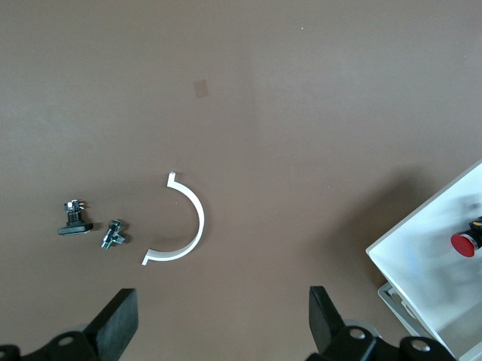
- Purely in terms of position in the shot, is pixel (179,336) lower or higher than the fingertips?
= lower
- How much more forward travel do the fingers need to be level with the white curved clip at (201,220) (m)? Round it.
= 0.41
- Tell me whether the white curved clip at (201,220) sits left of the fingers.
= yes
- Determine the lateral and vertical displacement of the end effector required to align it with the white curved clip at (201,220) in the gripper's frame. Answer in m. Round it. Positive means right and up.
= (-0.07, -0.05)
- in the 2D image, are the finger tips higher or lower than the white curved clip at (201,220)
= lower
